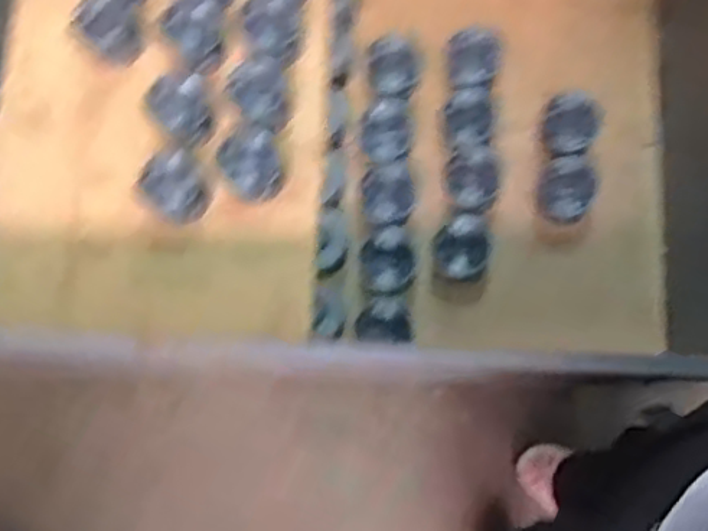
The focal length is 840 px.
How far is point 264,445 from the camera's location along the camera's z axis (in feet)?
4.582

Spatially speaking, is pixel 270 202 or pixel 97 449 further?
pixel 97 449

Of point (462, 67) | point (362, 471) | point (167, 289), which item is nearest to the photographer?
point (167, 289)

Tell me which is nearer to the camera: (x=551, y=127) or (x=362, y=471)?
(x=551, y=127)

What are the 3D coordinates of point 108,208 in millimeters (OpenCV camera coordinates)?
(-344, -80, 1195)

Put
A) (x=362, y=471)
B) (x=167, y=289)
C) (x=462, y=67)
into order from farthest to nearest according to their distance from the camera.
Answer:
(x=362, y=471) → (x=462, y=67) → (x=167, y=289)

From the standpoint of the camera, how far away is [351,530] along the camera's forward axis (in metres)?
1.395

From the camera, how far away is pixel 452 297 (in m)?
1.203

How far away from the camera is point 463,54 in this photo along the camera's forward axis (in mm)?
1279

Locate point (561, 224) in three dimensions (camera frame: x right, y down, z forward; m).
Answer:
(0.308, -0.061, 1.224)

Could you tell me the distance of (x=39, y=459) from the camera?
1.370 metres

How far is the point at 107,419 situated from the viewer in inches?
52.82

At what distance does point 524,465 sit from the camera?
4.412 feet

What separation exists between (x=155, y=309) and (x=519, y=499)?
71.6cm

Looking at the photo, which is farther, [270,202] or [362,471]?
[362,471]

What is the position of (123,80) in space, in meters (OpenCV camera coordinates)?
(-0.343, -0.276, 1.265)

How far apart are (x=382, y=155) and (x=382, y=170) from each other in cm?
2.6

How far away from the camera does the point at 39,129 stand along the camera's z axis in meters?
1.215

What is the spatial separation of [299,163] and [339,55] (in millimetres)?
199

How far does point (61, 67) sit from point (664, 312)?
0.946m

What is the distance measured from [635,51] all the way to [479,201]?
360mm

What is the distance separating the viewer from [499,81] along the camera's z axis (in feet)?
4.314

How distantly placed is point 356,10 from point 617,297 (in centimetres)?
59.0
